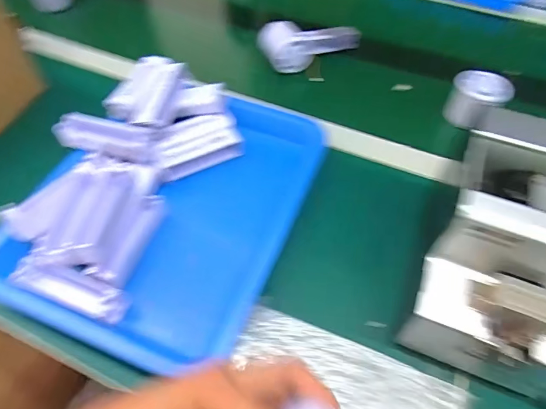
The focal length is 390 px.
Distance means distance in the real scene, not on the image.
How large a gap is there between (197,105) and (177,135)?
56 millimetres

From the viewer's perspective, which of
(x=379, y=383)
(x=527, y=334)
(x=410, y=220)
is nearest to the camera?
(x=527, y=334)

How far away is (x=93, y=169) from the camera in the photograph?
0.405 metres

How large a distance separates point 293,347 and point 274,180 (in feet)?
0.638

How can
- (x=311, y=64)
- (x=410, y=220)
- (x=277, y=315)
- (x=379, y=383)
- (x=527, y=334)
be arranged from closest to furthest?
(x=527, y=334) → (x=379, y=383) → (x=277, y=315) → (x=410, y=220) → (x=311, y=64)

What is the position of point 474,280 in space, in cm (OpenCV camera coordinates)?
(15.8, 6.0, 30.4)

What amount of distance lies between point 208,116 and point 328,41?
0.839ft

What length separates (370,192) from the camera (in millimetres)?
441

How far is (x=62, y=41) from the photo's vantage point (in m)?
0.676

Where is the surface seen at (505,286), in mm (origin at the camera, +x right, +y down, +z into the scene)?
(174, 61, 290)

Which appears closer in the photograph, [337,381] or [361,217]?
[337,381]

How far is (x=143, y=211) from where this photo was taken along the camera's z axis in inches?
16.06

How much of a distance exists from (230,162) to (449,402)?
1.085ft

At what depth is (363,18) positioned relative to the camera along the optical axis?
1116 mm

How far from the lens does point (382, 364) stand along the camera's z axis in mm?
345

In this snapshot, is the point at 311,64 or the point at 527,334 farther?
the point at 311,64

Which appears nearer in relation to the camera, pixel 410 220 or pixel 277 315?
pixel 277 315

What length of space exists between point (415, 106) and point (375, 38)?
0.637m

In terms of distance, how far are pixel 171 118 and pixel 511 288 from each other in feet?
1.277

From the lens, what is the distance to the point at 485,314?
292 mm

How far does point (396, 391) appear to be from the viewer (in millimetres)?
332

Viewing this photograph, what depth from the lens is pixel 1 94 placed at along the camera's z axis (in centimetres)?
48.2

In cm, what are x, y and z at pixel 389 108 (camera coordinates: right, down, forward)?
(18.3, -15.2, 61.1)
